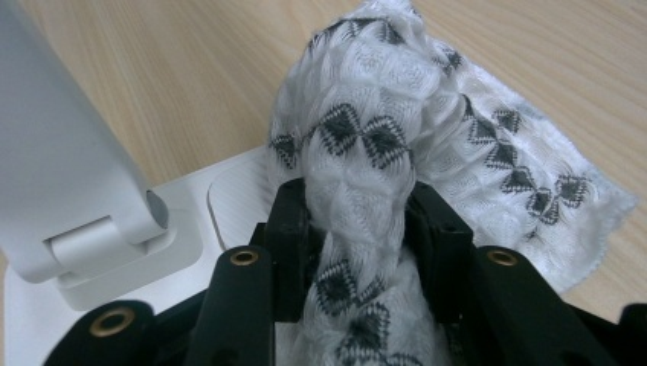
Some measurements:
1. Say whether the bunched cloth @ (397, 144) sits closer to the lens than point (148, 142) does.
Yes
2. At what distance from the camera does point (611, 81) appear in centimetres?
17.6 cm
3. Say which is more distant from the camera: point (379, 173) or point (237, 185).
Point (237, 185)
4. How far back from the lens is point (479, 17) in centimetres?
20.6 cm
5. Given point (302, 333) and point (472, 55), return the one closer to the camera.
Point (302, 333)
